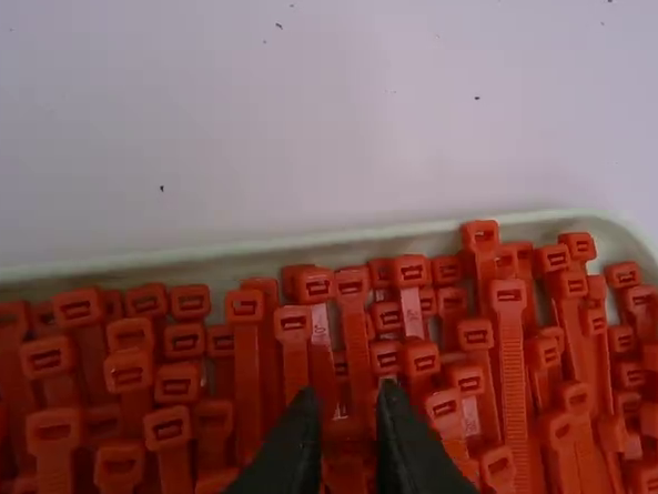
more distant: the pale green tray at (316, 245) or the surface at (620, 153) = the surface at (620, 153)
